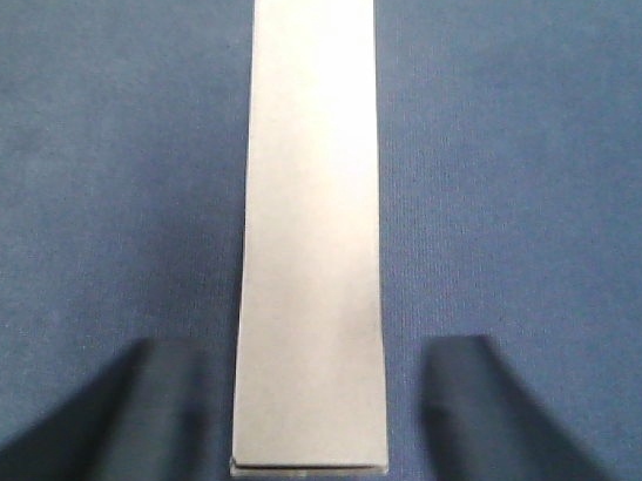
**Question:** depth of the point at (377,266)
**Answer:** 16.9 centimetres

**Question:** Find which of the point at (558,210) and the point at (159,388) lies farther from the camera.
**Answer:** the point at (558,210)

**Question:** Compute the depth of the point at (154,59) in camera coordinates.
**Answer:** 36.4 centimetres

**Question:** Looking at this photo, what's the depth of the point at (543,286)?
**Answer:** 38.8 centimetres

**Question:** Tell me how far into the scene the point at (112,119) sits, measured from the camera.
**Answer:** 35.2 centimetres

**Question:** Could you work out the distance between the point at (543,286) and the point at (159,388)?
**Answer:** 34.7 centimetres

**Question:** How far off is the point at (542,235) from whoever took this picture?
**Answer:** 39.8 centimetres

